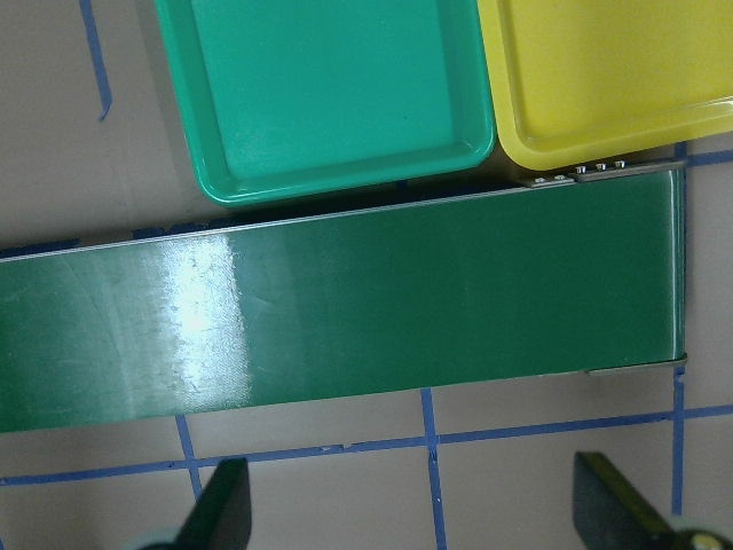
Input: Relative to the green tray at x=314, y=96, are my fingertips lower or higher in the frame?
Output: lower
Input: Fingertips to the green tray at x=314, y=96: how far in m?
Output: 0.360 m
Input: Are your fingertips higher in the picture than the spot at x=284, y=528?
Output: yes
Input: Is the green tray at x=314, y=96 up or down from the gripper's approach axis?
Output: up
